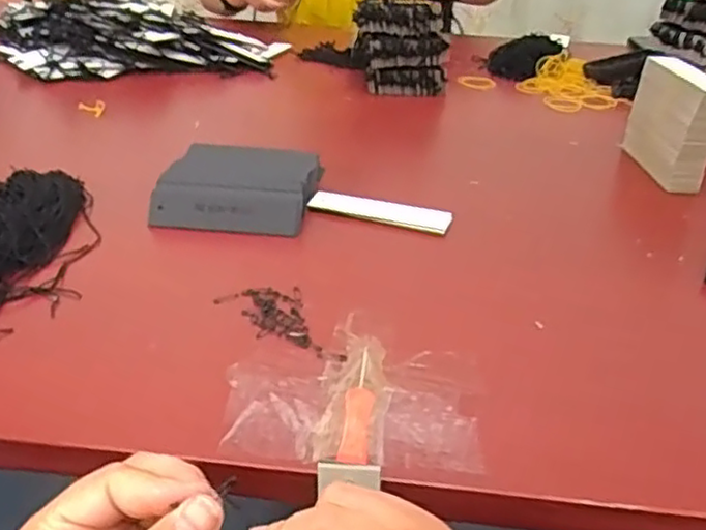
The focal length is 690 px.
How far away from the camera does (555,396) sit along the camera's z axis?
424 millimetres

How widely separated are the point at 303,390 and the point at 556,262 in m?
0.256

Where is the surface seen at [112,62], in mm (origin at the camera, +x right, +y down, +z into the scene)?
(-331, -278, 954)

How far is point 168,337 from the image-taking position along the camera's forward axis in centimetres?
46.1

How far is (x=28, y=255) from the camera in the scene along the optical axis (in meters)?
0.533

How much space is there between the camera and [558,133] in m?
0.869

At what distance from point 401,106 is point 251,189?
402 millimetres

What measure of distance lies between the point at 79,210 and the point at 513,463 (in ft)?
1.369

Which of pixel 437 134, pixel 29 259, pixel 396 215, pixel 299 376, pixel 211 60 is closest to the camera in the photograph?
pixel 299 376

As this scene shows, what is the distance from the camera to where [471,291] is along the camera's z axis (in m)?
0.527

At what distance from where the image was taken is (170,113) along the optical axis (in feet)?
3.181

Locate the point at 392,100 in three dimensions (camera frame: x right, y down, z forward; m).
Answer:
(0.054, -0.223, 0.943)

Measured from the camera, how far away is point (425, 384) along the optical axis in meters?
0.429

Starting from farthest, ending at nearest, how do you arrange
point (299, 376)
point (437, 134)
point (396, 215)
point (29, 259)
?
1. point (437, 134)
2. point (396, 215)
3. point (29, 259)
4. point (299, 376)

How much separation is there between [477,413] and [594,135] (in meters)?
0.550

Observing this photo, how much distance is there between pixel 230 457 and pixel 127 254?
241 millimetres

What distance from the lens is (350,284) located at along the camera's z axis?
1.723 feet

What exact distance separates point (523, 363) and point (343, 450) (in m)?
0.143

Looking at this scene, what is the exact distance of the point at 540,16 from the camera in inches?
75.65

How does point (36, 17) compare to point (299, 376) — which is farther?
point (36, 17)

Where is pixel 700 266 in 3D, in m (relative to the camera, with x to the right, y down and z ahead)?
(0.284, 0.001, 0.569)

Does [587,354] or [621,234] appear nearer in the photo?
[587,354]

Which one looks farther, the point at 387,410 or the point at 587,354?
the point at 587,354
